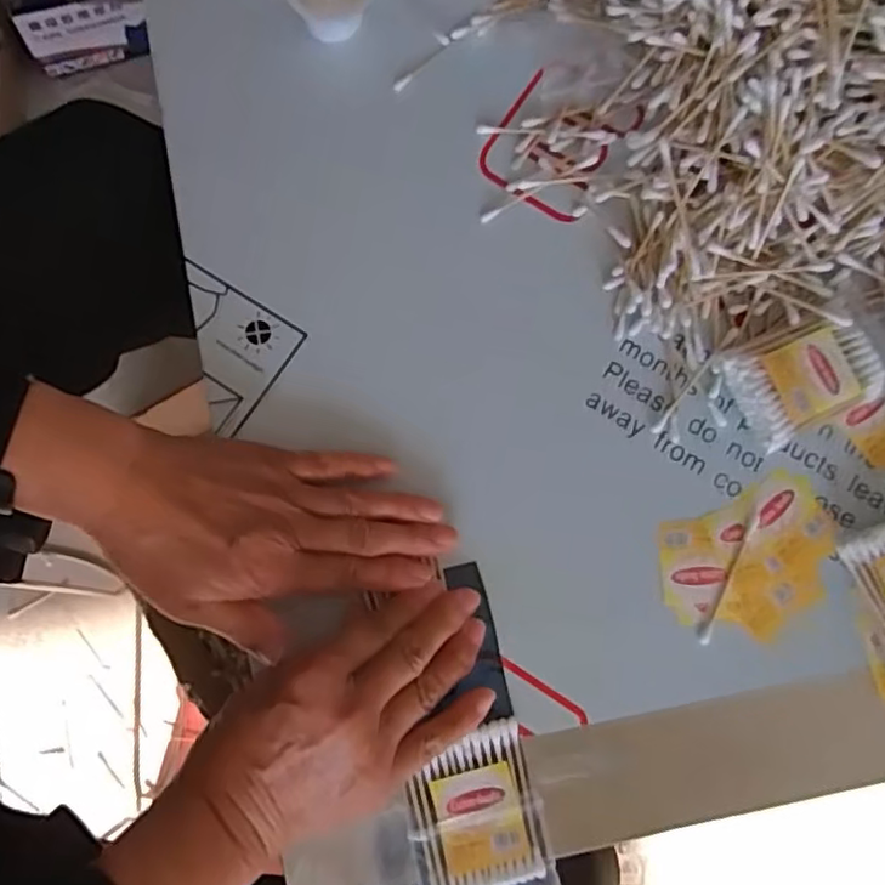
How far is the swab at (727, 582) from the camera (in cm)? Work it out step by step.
Opposite edges: (754, 506), (699, 643)
Physical span ≈ 7.7 cm
Span in the image = √((754 − 699)² + (643 − 506)²) = 148 px
Focal length ≈ 740 px
Distance from the camera = focal length × physical span / span in the image = 740 × 7.7 / 148 = 38.5 cm
